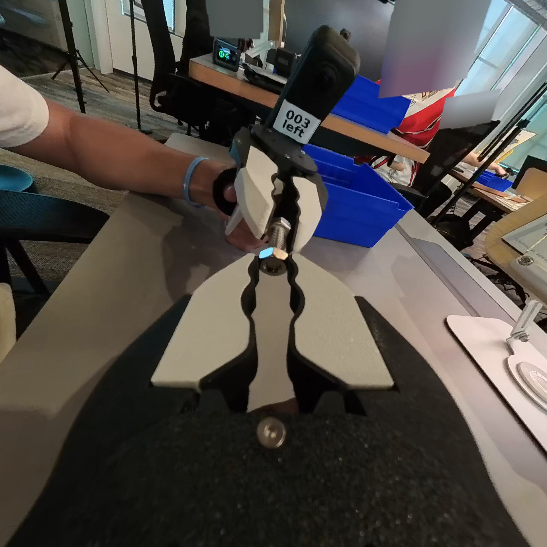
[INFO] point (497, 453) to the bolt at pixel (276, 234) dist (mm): 314
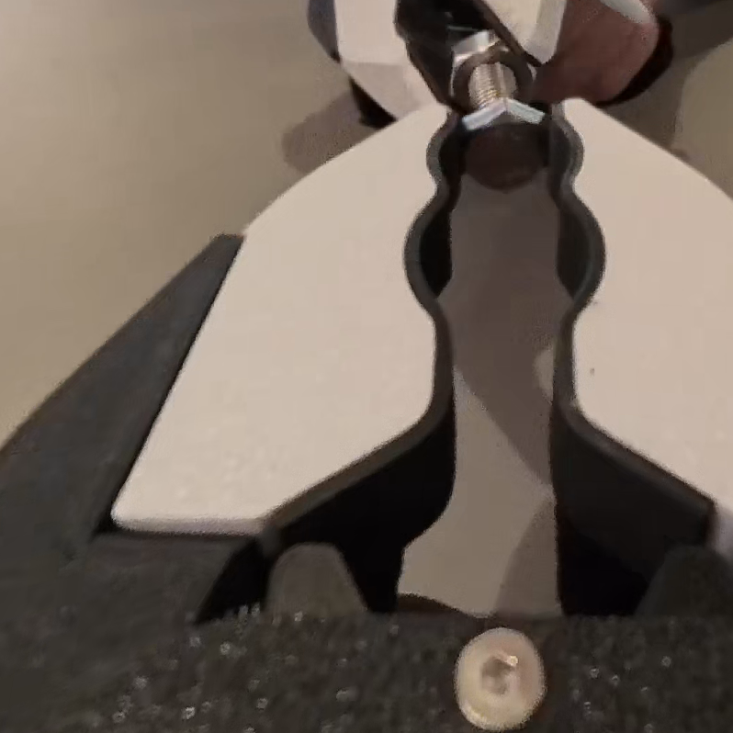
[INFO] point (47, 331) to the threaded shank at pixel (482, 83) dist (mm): 163
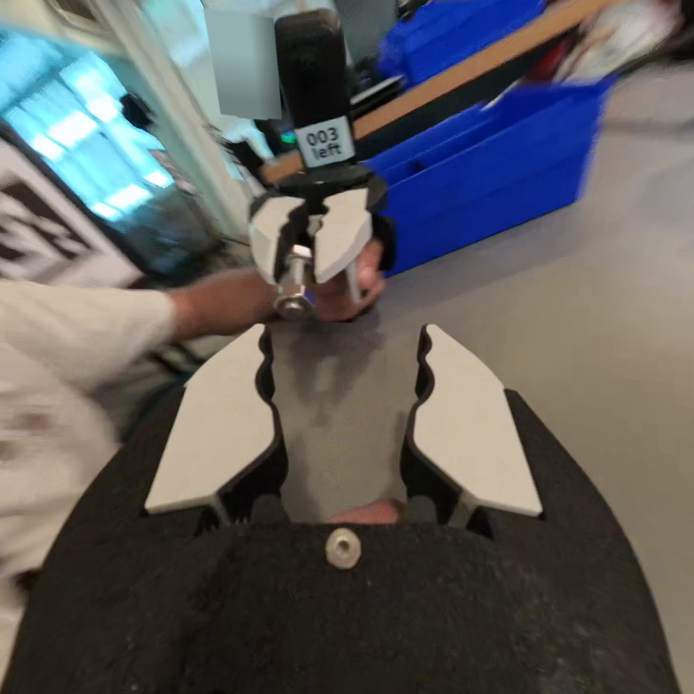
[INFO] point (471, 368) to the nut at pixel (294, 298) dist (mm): 77
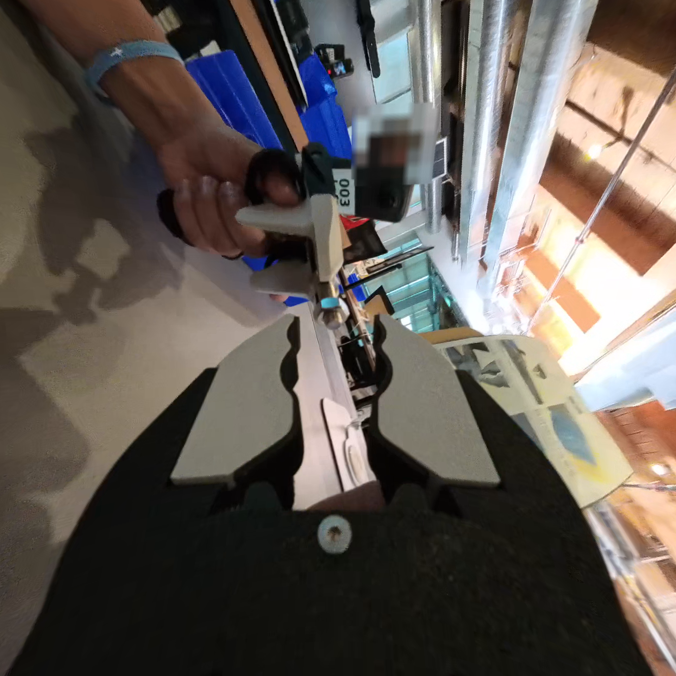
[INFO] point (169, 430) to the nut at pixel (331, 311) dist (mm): 93
